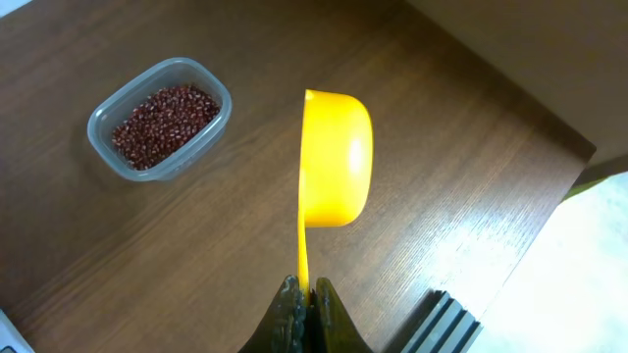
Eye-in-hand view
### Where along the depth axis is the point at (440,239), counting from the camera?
43.4 cm

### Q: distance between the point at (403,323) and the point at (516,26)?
45.7 cm

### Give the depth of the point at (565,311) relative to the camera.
116.3 cm

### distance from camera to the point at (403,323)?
39.7 cm

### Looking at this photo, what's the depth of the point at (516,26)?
47.3 cm

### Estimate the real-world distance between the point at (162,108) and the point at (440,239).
40.7 cm

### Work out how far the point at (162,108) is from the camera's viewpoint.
40.8 cm

